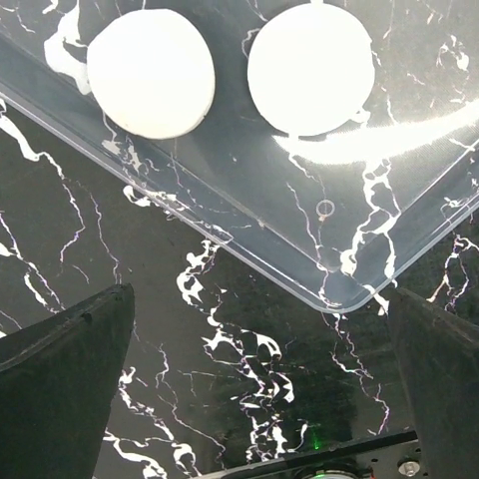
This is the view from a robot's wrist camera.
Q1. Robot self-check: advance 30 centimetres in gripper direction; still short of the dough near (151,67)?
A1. no

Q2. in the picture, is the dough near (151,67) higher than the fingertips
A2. yes

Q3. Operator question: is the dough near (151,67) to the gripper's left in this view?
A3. yes

